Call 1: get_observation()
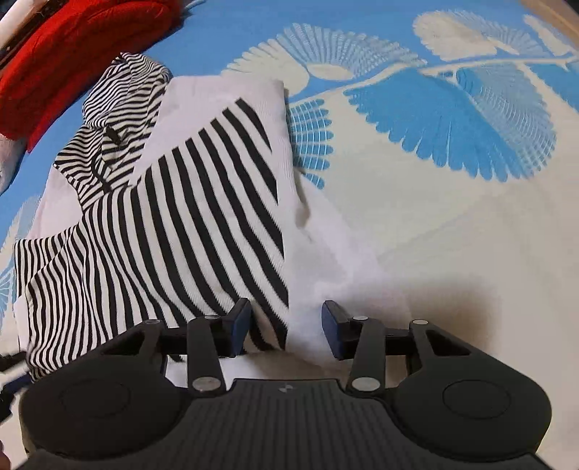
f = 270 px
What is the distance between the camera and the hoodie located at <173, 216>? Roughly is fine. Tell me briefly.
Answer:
Approximately 216 millimetres.
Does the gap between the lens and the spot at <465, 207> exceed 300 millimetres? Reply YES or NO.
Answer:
NO.
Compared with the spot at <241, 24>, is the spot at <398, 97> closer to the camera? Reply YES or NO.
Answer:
YES.
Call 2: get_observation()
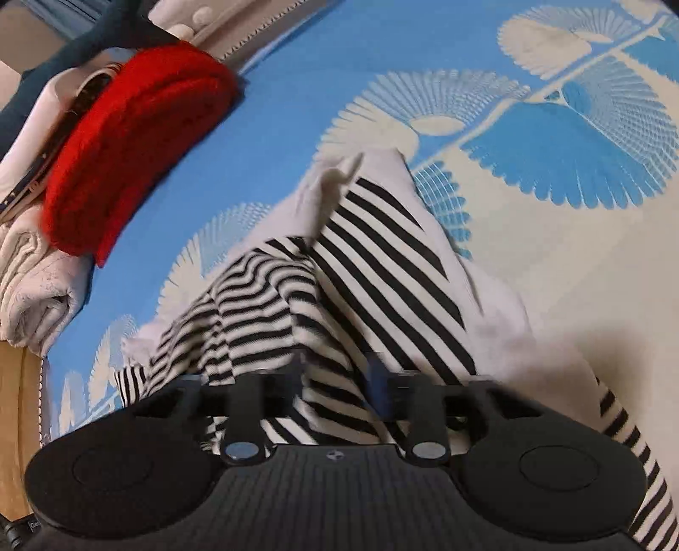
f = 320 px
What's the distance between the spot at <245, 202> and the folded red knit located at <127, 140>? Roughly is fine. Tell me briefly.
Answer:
Straight line: 360 millimetres.
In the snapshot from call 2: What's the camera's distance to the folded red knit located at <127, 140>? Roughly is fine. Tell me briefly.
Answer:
Maybe 477 millimetres.
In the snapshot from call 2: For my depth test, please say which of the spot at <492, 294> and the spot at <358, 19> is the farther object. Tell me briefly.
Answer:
The spot at <358, 19> is the more distant one.
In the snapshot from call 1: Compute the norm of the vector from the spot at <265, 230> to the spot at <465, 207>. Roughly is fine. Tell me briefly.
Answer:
About 149 millimetres apart.
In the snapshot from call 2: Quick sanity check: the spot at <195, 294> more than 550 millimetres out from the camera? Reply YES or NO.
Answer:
NO.
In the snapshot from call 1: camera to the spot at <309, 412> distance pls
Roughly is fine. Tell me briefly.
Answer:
The camera is 49 millimetres from the spot at <309, 412>.
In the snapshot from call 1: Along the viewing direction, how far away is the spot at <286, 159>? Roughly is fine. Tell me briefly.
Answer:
I'd estimate 195 millimetres.
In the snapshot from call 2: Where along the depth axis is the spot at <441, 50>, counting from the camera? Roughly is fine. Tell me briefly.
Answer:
Roughly 316 millimetres.
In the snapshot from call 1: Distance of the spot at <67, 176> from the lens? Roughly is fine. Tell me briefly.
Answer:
Estimated at 293 millimetres.
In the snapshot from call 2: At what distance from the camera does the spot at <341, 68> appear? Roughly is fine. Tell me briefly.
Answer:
I'd estimate 409 millimetres.
